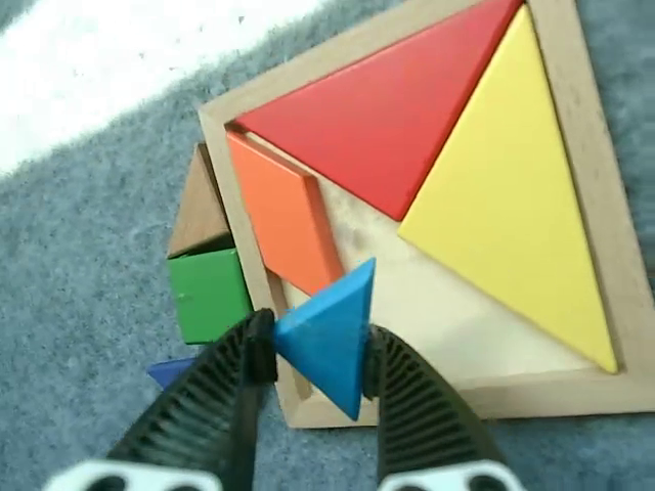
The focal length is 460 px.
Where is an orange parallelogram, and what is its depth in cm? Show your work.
Location: (288, 219)
Edges: (250, 219), (322, 197)
Size in the image = sqrt((322 - 250)^2 + (219 - 197)^2) = 75 px
Actual size: about 2.6 cm
Distance from the camera = focal length * actual size / size in the image = 460 * 2.6 / 75 = 15.9 cm
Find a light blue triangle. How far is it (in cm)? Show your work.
Location: (325, 339)
Edges: (274, 329), (366, 341)
Size in the image = sqrt((366 - 274)^2 + (341 - 329)^2) = 93 px
Actual size: about 2.4 cm
Distance from the camera = focal length * actual size / size in the image = 460 * 2.4 / 93 = 11.9 cm
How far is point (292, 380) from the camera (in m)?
0.159
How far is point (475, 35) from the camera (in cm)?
11.8
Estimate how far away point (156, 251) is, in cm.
19.0
